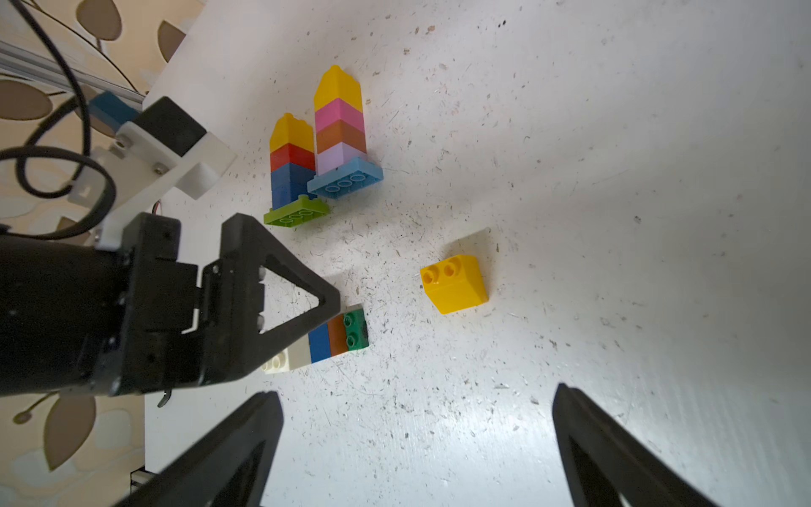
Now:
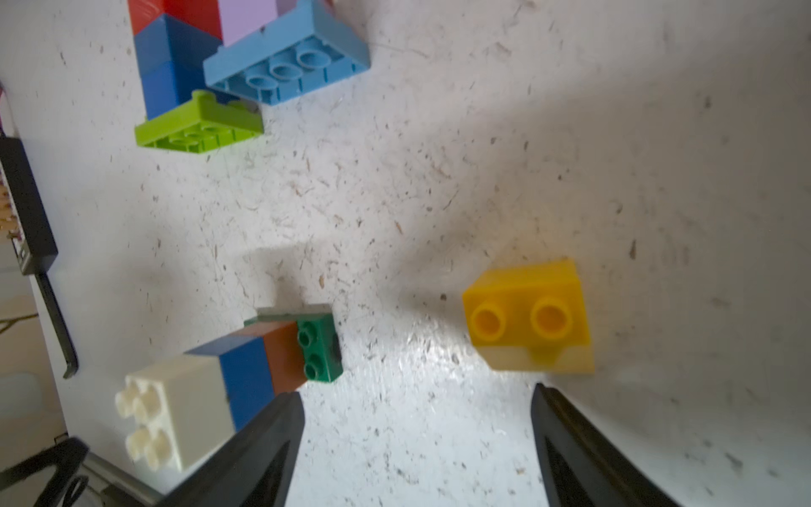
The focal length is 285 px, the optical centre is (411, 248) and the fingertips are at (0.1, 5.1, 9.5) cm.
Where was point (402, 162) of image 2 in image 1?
[399, 220]
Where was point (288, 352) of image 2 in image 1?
[339, 331]
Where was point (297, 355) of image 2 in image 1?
[343, 333]
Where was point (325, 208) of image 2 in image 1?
[360, 248]
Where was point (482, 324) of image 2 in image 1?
[425, 279]
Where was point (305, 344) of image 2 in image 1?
[348, 325]
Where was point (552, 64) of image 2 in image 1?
[457, 174]
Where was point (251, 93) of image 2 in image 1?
[327, 193]
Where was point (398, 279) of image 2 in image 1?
[399, 281]
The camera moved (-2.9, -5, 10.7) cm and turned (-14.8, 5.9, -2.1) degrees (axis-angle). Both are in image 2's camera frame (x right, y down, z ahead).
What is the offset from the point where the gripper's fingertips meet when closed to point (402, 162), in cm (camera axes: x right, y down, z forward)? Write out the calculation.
In image 1: (399, 220)
Lens distortion: small
Corrected for the turn = (399, 220) rotated by (14.8, -5.9, 2.1) degrees = (370, 140)
Shift in x = 370 - 402 = -32 px
Pixels from centre = 370 - 411 = -41 px
Depth = (focal length · move right - pixels from centre · move ahead) / shift = (285 · (-2.9) - (-41) · 10.7) / (-32) = (-826.5 - (-438.7)) / (-32) = -387.8 / (-32) = 12.1 cm
Right of the camera ≈ -0.4 cm
Down from the camera ≈ -3.4 cm
Offset = (right, down, depth) - fingertips = (-0.4, -3.4, 12.1) - (0.1, 5.1, 9.5) = (-0.5, -8.5, 2.6) cm
Between the fingers? no
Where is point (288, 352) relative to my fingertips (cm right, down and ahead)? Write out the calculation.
In image 1: (339, 331)
Lens distortion: small
Corrected for the turn = (339, 331) rotated by (14.8, -5.9, 2.1) degrees = (309, 253)
Shift in y = 253 - 352 = -99 px
Pixels from centre = 253 - 248 = 5 px
Depth = (focal length · move down - pixels from centre · move ahead) / shift = (285 · (-5) - 5 · 10.7) / (-99) = (-1425 - 53.5) / (-99) = -1478.5 / (-99) = 14.9 cm
Right of the camera ≈ -6.4 cm
Down from the camera ≈ 5.1 cm
Offset = (right, down, depth) - fingertips = (-6.4, 5.1, 14.9) - (0.1, 5.1, 9.5) = (-6.5, 0.0, 5.4) cm
Between the fingers? no
